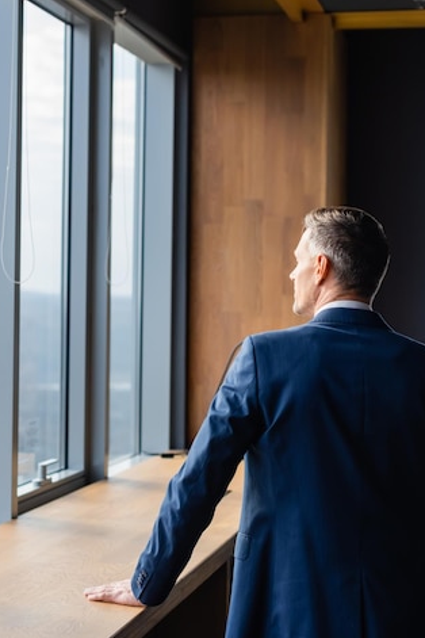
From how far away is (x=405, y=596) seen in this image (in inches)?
81.3

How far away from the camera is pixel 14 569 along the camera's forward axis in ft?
9.08

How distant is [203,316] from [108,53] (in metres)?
1.37

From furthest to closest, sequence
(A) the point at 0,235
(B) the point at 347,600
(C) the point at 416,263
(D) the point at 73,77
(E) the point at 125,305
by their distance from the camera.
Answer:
(C) the point at 416,263
(E) the point at 125,305
(D) the point at 73,77
(A) the point at 0,235
(B) the point at 347,600

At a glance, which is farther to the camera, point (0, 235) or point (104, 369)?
point (104, 369)

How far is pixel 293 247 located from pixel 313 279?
8.93 feet

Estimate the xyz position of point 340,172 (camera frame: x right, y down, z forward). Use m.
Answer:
(0.62, -0.71, 5.40)

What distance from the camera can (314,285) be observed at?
212cm

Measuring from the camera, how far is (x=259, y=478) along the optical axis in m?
2.09

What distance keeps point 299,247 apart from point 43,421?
1.88 meters

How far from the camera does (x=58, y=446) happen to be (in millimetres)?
3947

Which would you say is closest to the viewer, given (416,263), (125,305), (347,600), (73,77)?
(347,600)

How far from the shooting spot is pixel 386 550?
2045 mm

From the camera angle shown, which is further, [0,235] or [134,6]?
[134,6]

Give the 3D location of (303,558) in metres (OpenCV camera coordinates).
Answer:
(0.17, 0.44, 2.05)

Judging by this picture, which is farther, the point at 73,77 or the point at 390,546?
the point at 73,77

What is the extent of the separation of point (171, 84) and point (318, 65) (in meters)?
0.64

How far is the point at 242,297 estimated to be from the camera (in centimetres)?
490

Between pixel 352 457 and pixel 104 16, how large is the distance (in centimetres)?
236

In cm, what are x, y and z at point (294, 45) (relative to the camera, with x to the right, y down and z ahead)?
(35, -118, 482)

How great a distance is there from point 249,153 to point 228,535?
2.11 m

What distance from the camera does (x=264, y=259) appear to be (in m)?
4.86

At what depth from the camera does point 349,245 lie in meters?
2.09
